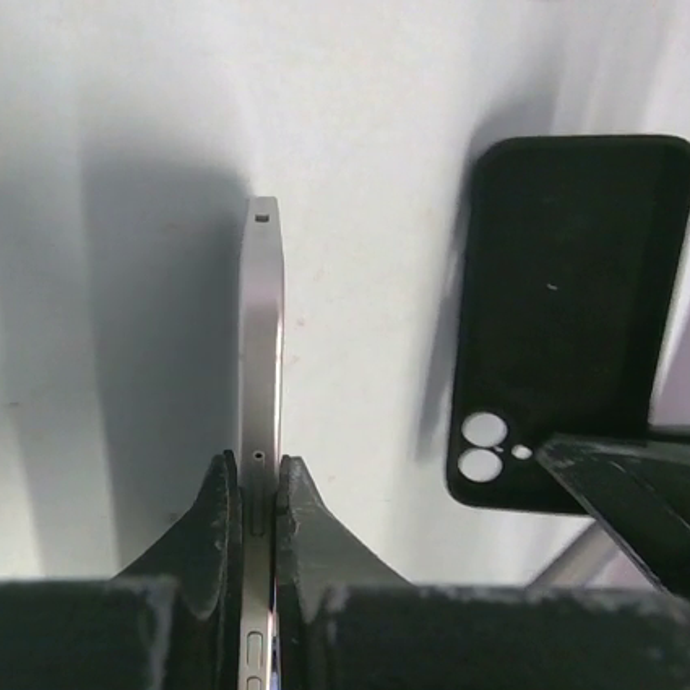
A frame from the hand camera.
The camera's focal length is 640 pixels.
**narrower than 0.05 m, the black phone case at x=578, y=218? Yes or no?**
No

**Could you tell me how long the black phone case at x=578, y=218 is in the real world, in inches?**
6.0 in

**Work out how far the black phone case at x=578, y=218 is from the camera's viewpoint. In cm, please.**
23.3 cm

